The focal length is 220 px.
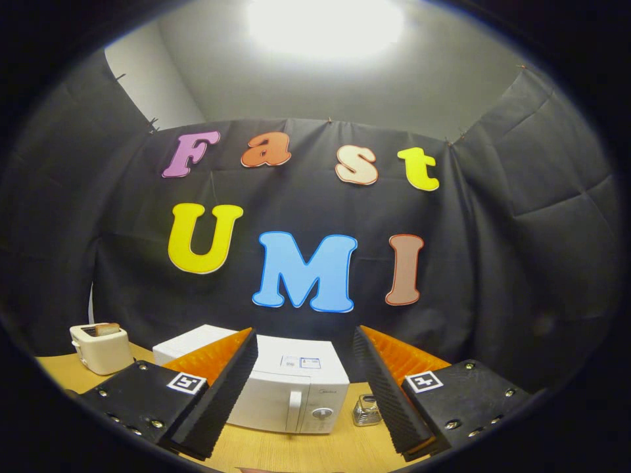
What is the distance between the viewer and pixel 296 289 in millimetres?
673

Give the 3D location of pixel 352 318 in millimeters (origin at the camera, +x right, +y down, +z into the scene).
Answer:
(126, 314, 662)

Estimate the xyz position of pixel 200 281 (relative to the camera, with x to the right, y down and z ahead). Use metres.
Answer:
(-0.405, 0.178, 0.664)

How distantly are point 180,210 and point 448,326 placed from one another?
1182 millimetres

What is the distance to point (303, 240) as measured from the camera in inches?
28.63

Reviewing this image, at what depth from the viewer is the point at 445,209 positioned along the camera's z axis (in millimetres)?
794

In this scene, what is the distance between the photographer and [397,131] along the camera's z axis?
37.94 inches

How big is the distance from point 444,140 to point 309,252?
3.539 ft

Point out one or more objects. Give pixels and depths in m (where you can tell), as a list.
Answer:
- white microwave [283,387]: 0.298 m
- vertical handle [294,410]
- small shiny glass jar [367,410]
- wooden table [283,450]
- white toaster [100,346]
- round knob [321,413]

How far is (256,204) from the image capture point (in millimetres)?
768

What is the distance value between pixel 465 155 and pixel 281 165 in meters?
0.921

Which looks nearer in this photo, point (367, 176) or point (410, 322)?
point (410, 322)

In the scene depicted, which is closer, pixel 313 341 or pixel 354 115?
pixel 313 341

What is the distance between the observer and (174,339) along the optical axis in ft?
1.241

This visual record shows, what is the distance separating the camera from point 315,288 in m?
0.682

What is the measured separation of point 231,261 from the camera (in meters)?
0.691

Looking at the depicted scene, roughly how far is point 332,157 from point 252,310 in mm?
755

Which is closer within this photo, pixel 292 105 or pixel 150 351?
pixel 150 351
